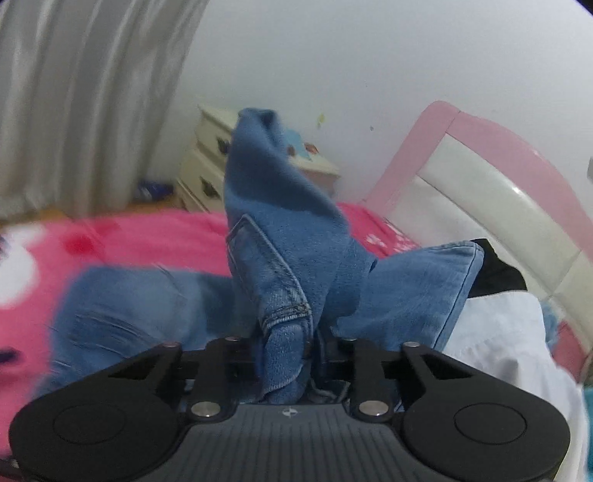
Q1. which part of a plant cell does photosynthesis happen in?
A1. the chloroplasts

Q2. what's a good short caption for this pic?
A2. gripper lifting denim above a bed

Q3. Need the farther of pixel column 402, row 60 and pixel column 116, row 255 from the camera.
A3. Of pixel column 402, row 60 and pixel column 116, row 255, the camera is farther from pixel column 402, row 60.

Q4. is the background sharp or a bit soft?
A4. a bit soft and blurry

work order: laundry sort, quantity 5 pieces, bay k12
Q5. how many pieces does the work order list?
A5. 5 pieces

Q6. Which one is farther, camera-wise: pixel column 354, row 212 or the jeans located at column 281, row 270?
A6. Seen from the camera, of pixel column 354, row 212 and the jeans located at column 281, row 270 the further one is pixel column 354, row 212.

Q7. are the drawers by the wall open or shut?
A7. they look shut

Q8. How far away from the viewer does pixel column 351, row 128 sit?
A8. Pixel column 351, row 128 sits 1.147 m from the camera.

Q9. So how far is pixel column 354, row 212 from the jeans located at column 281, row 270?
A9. The straight-line distance between pixel column 354, row 212 and the jeans located at column 281, row 270 is 0.769 m.

